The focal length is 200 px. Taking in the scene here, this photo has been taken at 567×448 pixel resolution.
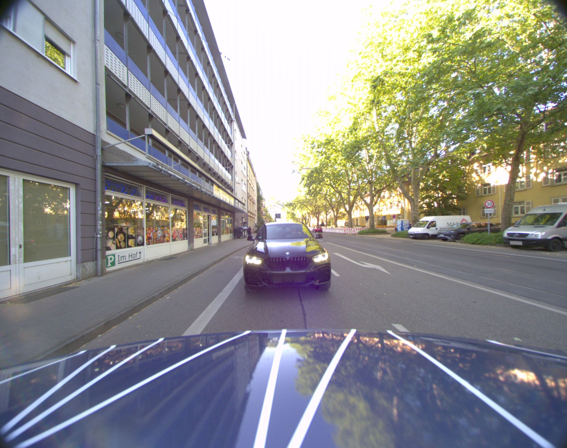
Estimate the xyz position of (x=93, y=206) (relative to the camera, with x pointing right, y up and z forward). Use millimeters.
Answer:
(-5129, 469, 5552)

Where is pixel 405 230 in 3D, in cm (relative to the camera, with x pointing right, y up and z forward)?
(1706, -98, 2854)

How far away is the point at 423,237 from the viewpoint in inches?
790

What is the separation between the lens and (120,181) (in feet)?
21.8

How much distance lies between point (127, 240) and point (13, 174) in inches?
135

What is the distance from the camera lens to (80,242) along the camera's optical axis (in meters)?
5.23

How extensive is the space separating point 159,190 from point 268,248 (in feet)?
21.5

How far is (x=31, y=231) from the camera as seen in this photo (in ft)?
14.2

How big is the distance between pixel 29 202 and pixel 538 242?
65.5 ft

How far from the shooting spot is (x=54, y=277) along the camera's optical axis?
4.71 meters

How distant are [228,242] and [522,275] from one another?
711 inches

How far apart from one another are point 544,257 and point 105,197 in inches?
718

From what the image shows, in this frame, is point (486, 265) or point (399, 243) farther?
point (399, 243)

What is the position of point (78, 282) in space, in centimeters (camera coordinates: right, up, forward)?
(-516, -147, 517)

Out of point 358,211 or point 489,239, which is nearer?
point 489,239

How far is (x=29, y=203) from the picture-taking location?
4316mm

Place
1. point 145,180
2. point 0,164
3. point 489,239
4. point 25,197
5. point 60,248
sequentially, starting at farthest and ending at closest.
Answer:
point 489,239
point 145,180
point 60,248
point 25,197
point 0,164

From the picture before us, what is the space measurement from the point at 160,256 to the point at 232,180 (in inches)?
661

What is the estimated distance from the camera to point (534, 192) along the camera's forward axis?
21947 mm

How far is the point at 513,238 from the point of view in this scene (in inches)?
467

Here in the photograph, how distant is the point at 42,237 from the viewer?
14.9 feet

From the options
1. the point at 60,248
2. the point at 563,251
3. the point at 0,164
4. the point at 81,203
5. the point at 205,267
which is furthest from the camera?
the point at 563,251

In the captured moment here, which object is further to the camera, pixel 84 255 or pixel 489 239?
pixel 489 239
